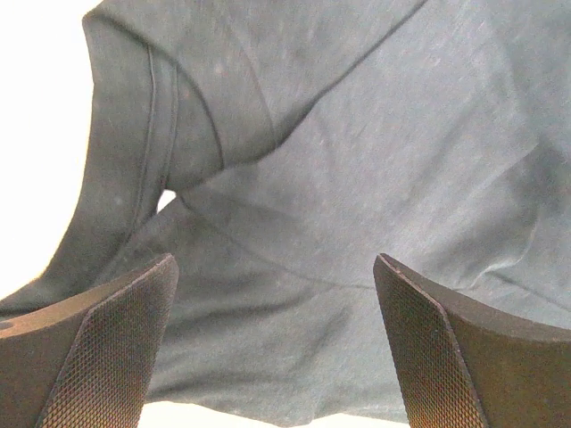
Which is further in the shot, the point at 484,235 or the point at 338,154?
the point at 484,235

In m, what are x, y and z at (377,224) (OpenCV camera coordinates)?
(0.055, 0.004, 0.212)

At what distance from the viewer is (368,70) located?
0.600 ft

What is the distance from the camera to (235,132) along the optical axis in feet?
0.544

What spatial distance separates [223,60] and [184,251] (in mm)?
91

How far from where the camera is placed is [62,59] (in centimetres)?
13.5

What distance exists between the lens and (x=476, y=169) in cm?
23.0

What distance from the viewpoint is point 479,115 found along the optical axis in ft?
0.718

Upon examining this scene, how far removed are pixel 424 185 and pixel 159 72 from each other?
161 mm

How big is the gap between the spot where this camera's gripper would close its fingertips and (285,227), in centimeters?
4.2

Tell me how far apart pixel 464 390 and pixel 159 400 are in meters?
0.169

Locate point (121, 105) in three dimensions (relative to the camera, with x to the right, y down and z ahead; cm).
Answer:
(-7.0, -4.8, 14.6)

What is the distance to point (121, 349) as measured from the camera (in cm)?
10.2

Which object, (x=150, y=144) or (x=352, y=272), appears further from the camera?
(x=352, y=272)

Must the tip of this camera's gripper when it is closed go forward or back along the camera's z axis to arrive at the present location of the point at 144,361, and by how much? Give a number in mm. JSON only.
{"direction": "back", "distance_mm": 31}

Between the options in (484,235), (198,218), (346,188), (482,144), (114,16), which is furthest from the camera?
(484,235)

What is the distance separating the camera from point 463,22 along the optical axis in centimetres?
19.6

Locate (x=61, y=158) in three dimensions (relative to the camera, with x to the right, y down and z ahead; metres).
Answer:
(-0.094, -0.025, 0.144)

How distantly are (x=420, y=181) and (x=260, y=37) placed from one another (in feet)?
0.411

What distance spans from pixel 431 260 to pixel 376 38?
0.145 m

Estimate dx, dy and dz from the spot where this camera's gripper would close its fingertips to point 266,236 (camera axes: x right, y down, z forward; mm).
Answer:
(-5, -9, 37)

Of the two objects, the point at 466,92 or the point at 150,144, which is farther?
the point at 466,92

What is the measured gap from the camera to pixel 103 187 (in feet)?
0.495

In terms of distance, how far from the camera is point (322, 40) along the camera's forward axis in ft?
0.556

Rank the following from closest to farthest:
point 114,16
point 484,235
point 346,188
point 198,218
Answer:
point 114,16, point 198,218, point 346,188, point 484,235

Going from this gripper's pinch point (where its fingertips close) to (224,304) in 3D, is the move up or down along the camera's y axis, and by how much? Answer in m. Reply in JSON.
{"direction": "down", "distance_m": 0.028}

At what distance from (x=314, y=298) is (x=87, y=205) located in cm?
13.0
